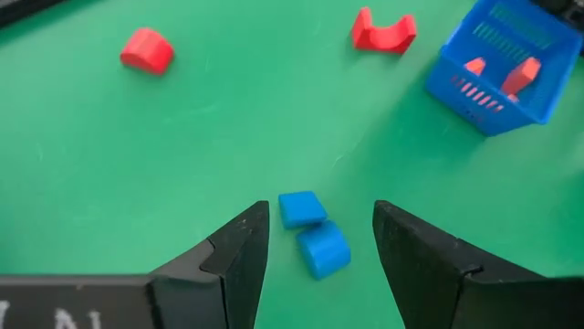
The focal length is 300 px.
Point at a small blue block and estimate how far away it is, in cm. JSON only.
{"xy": [325, 249], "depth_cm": 21.5}
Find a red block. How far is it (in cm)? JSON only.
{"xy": [147, 54], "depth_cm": 25.3}
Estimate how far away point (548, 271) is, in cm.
26.0
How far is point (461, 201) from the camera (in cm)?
27.3
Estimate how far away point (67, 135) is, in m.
0.233
